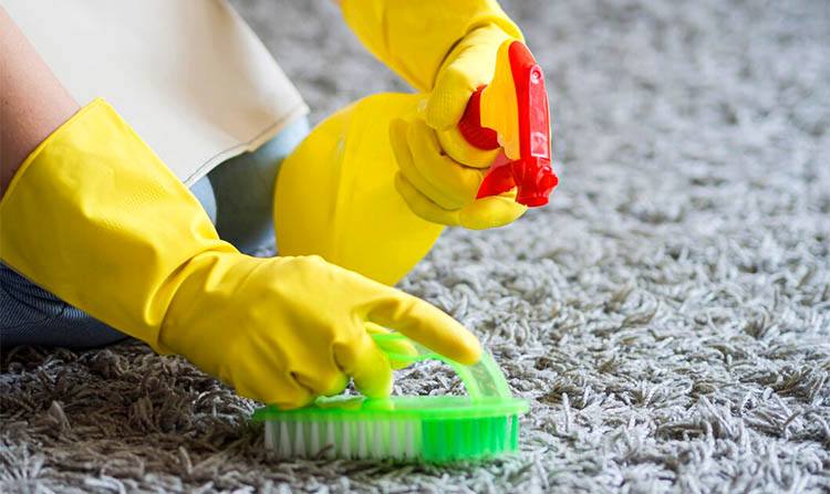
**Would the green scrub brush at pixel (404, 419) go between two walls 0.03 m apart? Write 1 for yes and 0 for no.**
0

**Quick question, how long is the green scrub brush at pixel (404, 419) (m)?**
0.144

